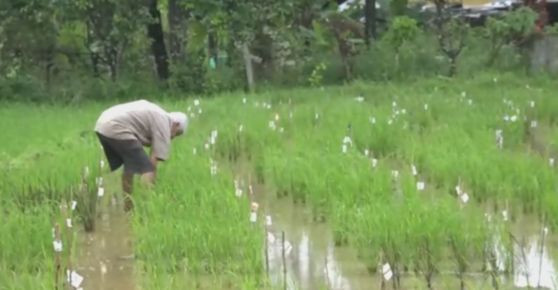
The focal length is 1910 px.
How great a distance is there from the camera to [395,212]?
955 centimetres

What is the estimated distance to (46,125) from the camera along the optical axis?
734 inches

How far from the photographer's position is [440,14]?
91.3ft

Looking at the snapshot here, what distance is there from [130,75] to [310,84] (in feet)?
8.88

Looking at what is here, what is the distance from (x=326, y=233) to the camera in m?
10.5

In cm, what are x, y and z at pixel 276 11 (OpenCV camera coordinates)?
(-3, -189, 2702)

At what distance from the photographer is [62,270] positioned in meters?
8.23

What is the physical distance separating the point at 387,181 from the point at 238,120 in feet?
20.9

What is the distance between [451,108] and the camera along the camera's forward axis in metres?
18.4

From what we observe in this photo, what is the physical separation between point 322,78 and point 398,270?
1850 cm

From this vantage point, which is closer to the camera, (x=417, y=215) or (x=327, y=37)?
(x=417, y=215)

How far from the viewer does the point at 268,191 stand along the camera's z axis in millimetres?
12695

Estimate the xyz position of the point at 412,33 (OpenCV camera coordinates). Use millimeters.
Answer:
(1896, -1590, 27156)

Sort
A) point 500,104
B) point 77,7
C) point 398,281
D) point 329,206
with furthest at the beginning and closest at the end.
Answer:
point 77,7 → point 500,104 → point 329,206 → point 398,281

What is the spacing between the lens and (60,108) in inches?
904

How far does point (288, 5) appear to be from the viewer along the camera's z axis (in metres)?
27.1

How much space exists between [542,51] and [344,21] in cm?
285

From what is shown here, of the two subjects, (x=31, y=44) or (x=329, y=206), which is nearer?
(x=329, y=206)

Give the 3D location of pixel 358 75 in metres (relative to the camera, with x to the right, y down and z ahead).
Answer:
(1.12, -0.98, 26.83)

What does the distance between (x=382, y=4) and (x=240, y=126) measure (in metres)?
16.6

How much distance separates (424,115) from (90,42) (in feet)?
35.3

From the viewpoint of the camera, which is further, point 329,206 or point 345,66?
point 345,66

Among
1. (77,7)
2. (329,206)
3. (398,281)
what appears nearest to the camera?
(398,281)
